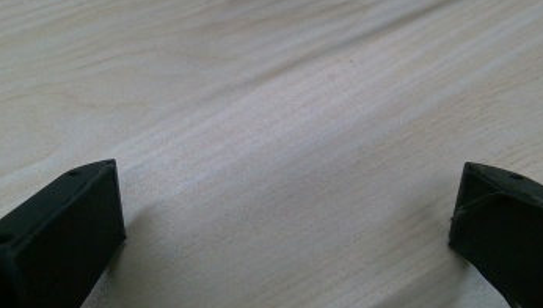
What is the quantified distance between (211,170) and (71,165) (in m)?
0.045

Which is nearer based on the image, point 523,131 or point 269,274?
point 269,274

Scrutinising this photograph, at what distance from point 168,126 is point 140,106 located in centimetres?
1.4

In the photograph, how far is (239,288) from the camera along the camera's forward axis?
9.3cm

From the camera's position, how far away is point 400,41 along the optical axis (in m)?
0.134

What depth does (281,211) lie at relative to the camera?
0.339ft

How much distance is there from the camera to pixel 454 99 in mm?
123

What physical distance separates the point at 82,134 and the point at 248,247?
6.8cm

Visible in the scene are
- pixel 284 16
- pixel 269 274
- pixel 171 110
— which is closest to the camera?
pixel 269 274

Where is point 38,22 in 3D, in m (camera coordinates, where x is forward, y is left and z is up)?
(0.133, 0.094, 0.053)

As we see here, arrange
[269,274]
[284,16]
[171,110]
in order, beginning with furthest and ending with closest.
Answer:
[284,16], [171,110], [269,274]

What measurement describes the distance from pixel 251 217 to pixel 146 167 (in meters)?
0.038

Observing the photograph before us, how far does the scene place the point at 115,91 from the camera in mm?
119

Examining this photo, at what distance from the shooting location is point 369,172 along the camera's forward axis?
110mm

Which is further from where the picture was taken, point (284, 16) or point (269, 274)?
point (284, 16)

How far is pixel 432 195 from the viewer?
0.107 metres

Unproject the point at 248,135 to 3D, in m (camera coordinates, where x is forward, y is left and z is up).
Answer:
(0.114, 0.008, 0.006)

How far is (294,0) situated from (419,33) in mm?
52

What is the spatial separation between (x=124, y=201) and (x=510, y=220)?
0.326 feet

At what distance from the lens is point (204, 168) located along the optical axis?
10.8cm

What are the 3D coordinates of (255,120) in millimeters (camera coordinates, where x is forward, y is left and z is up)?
(117, 6, 11)

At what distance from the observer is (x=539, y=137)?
118 mm

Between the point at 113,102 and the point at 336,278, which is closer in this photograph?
the point at 336,278
